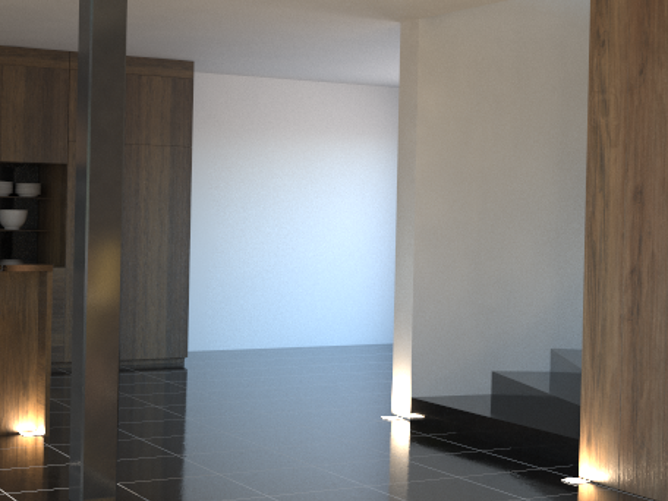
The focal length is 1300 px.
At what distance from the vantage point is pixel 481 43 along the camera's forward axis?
349 inches

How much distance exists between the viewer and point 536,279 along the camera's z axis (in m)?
8.99

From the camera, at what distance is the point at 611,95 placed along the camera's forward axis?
6.74 metres

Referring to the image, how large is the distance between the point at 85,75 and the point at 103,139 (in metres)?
0.31

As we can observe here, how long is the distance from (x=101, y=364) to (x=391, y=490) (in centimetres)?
161

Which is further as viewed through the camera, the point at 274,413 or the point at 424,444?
the point at 274,413

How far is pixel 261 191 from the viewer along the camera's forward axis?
507 inches

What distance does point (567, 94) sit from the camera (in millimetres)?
8956

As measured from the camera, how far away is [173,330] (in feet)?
37.8

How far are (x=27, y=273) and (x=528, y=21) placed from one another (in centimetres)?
378

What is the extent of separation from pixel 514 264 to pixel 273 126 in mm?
4556

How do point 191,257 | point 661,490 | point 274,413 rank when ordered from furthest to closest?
point 191,257
point 274,413
point 661,490

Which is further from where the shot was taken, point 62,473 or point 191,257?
point 191,257

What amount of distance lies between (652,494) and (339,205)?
720 cm

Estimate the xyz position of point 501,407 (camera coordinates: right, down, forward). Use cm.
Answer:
(108, 101, 838)

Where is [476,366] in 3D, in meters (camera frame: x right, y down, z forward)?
(0.98, 0.80, 8.94)

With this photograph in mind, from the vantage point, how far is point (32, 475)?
22.1 feet

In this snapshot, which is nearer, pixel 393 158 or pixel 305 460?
pixel 305 460

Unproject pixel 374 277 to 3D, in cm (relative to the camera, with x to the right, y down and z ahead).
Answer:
(42, 28, 1358)

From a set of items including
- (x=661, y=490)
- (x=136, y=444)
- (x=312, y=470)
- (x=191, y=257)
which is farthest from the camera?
(x=191, y=257)

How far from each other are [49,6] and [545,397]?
160 inches

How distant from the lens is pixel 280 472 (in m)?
6.95

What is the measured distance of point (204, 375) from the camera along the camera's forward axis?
10.8 metres
